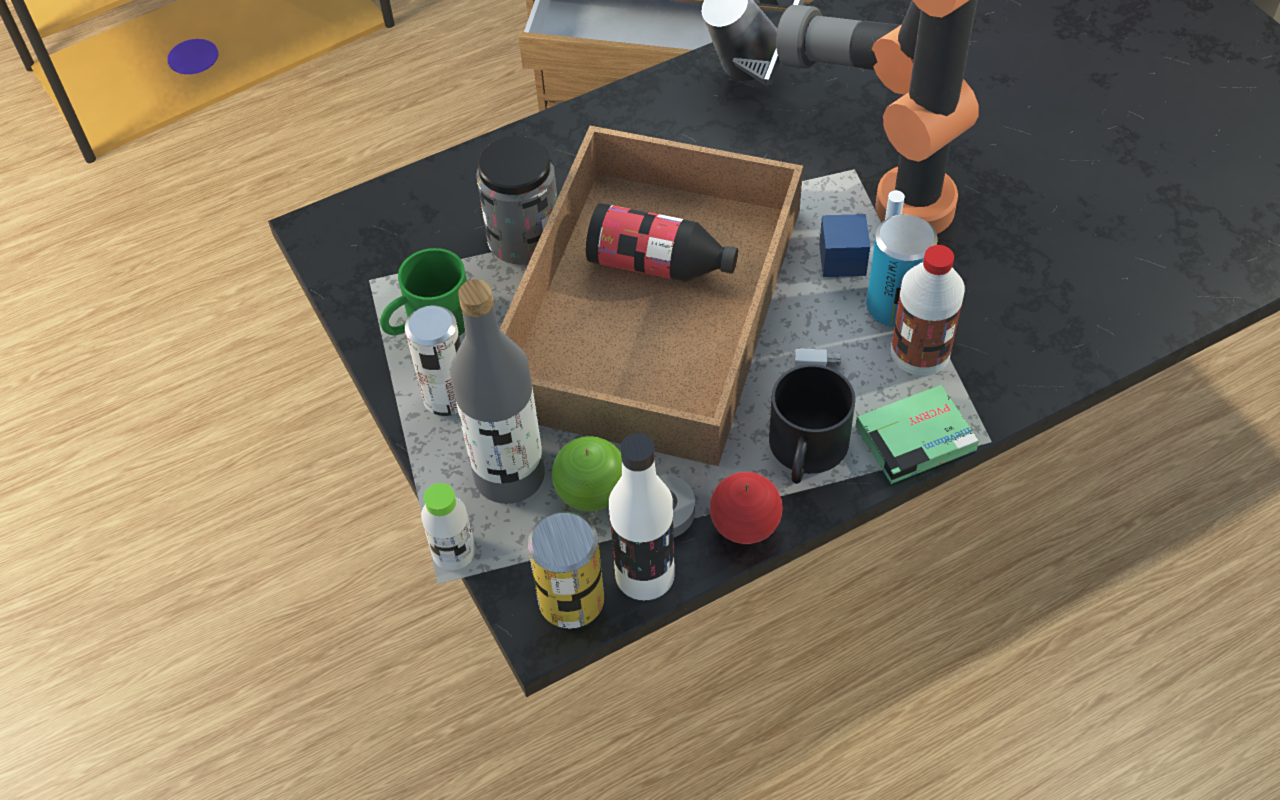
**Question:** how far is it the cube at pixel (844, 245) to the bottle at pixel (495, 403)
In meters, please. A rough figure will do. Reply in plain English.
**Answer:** Approximately 0.5 m.

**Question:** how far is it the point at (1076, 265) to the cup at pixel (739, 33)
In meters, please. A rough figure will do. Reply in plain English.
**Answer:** Approximately 0.5 m.

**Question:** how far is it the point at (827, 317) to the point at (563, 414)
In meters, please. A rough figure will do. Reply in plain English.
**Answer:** Approximately 0.3 m.

